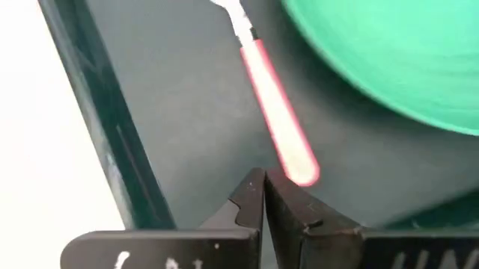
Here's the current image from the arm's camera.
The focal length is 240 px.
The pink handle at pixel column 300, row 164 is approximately 1.9 centimeters in width.
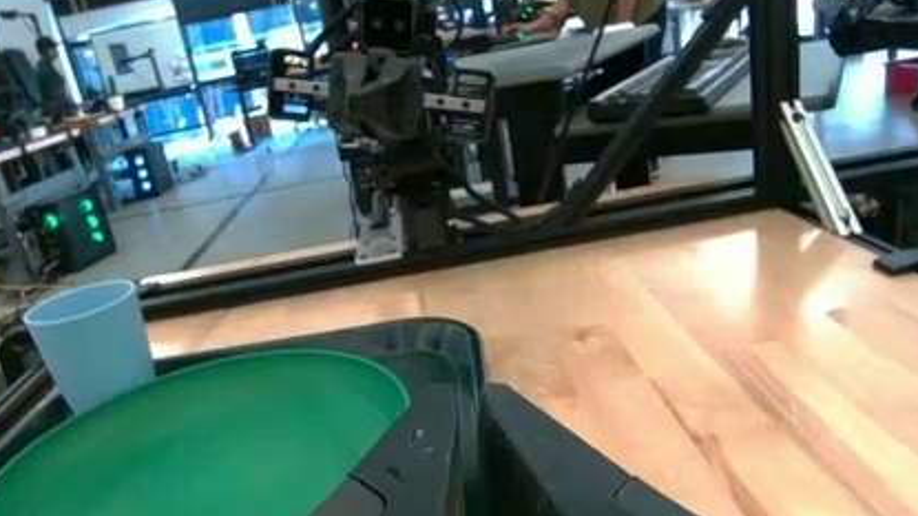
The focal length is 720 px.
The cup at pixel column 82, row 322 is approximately 7.3 centimeters in width.
